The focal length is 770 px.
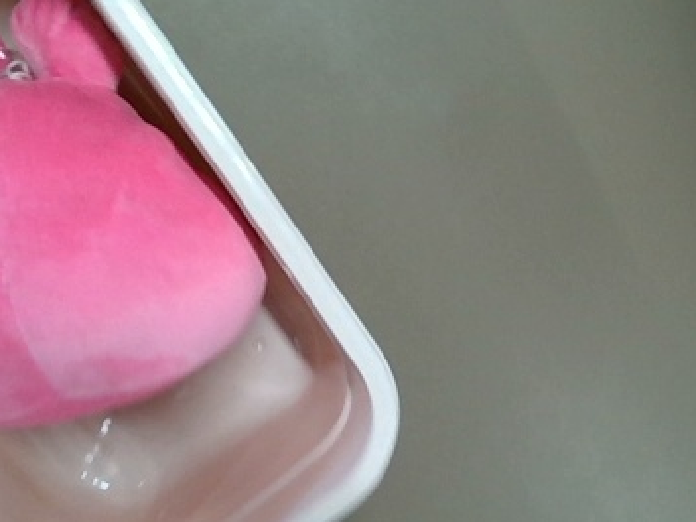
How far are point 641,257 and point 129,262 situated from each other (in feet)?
1.17

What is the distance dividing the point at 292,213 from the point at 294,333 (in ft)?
0.25

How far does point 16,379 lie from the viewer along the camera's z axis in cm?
33.8

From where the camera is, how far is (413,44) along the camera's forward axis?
1.589ft

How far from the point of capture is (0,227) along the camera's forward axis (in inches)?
12.90

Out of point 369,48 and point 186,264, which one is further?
point 369,48

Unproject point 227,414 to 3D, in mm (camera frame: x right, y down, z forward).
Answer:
(-76, 99, 489)

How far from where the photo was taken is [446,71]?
19.30 inches

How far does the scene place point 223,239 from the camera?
1.211 ft

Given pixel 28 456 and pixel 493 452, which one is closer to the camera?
pixel 28 456

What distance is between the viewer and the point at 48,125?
0.35 metres

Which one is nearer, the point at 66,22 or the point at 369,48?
the point at 66,22

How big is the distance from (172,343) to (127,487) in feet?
0.58

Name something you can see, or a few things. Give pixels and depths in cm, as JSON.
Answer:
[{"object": "box", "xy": [351, 357], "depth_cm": 35.4}, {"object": "toy", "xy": [52, 274], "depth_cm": 33.1}]

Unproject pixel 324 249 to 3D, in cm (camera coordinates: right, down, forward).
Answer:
(-1.4, -0.7, 49.3)

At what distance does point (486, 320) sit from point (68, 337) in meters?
0.28

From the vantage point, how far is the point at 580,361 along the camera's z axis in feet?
1.74

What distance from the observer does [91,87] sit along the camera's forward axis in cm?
38.7
